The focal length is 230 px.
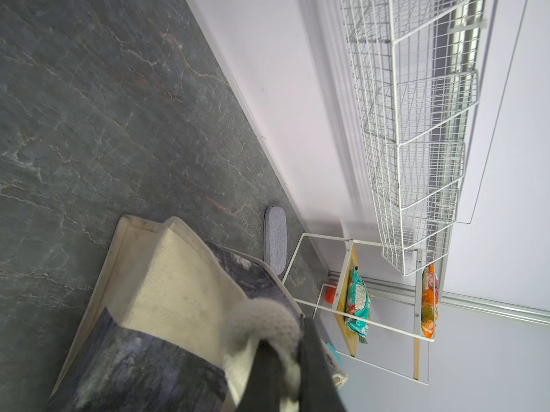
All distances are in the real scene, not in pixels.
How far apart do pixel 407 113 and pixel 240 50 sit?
328 mm

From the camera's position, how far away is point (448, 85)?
0.332 meters

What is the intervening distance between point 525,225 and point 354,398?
27.14 inches

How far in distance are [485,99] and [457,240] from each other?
1.204 feet

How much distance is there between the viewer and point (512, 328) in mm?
694

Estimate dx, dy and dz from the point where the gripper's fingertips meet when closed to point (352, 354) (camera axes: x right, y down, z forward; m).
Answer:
(0.235, 0.372, 0.607)

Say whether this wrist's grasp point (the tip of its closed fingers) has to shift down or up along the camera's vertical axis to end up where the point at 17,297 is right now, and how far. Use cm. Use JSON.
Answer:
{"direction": "down", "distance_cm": 3.3}

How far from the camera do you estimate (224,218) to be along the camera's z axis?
45.9 cm

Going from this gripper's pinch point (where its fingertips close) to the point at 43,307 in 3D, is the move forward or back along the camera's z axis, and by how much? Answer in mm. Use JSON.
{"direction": "forward", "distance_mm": 155}

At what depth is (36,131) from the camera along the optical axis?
241 millimetres

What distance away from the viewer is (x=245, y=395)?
0.206ft

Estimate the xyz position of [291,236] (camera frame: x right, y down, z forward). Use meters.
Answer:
(0.051, 0.084, 0.692)

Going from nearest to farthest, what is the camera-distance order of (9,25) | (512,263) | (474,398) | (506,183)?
1. (9,25)
2. (506,183)
3. (512,263)
4. (474,398)

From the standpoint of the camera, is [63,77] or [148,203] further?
[148,203]

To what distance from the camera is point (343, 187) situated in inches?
24.23

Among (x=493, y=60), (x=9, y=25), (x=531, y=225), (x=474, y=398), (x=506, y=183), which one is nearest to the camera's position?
(x=9, y=25)

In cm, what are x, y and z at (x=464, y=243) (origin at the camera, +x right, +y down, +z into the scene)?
(47.8, 8.7, 56.4)

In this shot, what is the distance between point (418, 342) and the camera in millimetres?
484

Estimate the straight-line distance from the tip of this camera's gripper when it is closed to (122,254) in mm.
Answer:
290

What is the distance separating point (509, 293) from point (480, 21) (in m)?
0.744

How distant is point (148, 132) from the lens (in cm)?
33.2

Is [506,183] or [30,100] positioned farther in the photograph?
[506,183]

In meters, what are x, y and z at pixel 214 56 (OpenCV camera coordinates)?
(-0.110, -0.256, 0.425)

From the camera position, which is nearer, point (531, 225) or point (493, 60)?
point (493, 60)

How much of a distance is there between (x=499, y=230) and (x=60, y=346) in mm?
769

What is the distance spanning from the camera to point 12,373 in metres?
0.233

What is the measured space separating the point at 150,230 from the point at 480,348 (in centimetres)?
97.2
